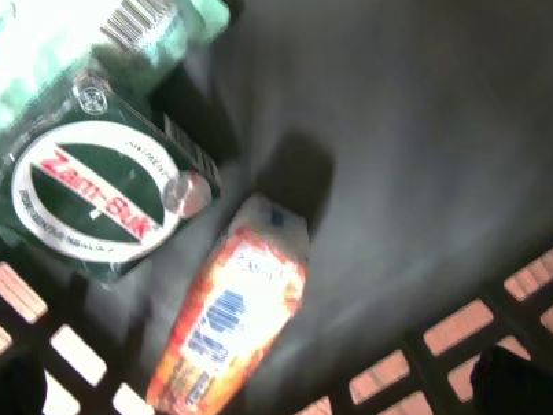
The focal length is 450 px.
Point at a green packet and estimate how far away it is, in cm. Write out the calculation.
Location: (93, 179)
Opposite edges: (22, 117), (155, 248)
Apparent span = √((155 − 22)² + (248 − 117)²) = 187 px
True span ≈ 6.2 cm
Distance from the camera = focal length × true span ÷ apparent span = 450 × 6.2 ÷ 187 = 14.9 cm
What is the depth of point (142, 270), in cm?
19.4
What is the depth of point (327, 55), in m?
0.169
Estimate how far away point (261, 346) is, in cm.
14.5
